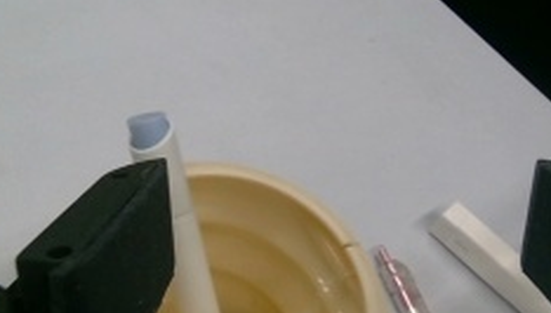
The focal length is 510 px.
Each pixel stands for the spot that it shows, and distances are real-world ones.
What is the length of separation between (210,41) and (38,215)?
0.559 ft

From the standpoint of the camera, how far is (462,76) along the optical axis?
429mm

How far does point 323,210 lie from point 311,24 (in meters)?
0.274

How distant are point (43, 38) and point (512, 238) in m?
0.315

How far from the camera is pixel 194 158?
289 mm

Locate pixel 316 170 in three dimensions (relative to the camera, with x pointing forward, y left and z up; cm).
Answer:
(30.8, -2.5, -0.9)

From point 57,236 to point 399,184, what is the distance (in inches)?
10.50

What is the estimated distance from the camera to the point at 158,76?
32.1cm

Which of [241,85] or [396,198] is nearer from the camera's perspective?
[396,198]

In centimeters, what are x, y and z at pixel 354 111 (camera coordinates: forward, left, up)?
(35.4, -5.5, 3.1)

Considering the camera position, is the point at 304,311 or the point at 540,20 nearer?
the point at 304,311

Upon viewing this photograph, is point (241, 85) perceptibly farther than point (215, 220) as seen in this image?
Yes

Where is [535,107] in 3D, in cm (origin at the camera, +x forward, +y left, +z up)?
(43.4, -22.9, 4.4)

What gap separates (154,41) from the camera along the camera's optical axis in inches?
13.40

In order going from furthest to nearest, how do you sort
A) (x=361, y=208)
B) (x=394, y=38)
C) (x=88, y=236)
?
(x=394, y=38) > (x=361, y=208) > (x=88, y=236)

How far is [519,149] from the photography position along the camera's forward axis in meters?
0.386

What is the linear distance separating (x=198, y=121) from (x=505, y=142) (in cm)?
23.8

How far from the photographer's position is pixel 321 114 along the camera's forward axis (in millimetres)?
342

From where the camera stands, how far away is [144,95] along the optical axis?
0.308 meters

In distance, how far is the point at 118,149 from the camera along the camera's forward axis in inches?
10.93

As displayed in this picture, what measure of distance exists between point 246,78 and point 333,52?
0.277 feet

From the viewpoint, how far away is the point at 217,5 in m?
0.385

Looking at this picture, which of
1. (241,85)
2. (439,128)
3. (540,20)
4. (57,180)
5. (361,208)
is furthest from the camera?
(540,20)
